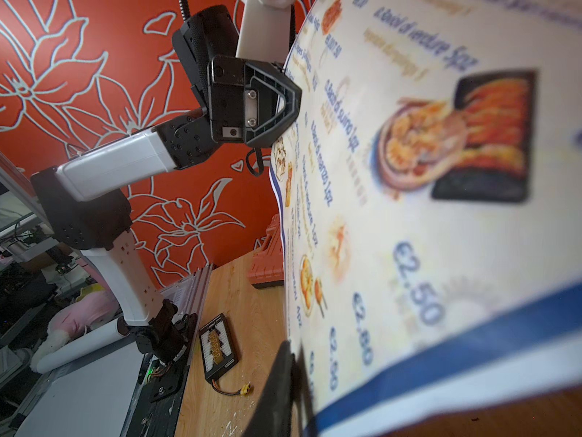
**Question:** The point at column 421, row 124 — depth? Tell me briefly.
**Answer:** 5.3 cm or so.

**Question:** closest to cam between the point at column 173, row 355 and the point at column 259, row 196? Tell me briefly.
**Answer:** the point at column 173, row 355

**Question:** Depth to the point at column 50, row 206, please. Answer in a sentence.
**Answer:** I'd estimate 37.1 cm.

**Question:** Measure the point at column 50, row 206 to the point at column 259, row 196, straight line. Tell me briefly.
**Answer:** 52.0 cm or so.

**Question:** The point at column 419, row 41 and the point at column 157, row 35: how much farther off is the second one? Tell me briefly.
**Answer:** Looks like 54.7 cm.

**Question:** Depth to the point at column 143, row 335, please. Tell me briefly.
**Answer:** 53.5 cm.

